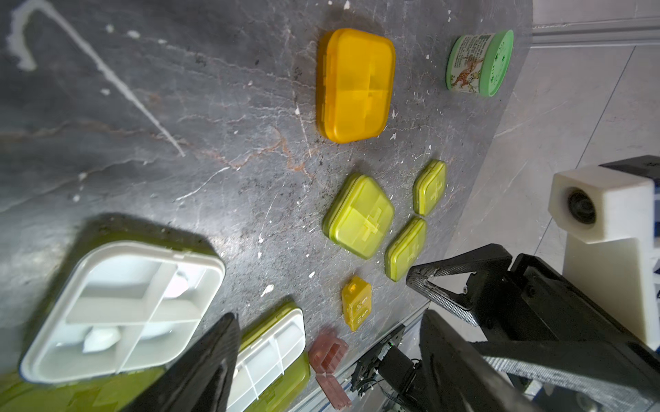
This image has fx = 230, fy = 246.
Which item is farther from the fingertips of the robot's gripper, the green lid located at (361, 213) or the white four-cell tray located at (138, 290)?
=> the green lid
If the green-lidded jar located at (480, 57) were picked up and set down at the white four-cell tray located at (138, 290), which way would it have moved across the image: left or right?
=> left
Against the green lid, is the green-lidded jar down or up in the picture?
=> up
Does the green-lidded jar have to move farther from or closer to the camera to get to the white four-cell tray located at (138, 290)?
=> closer
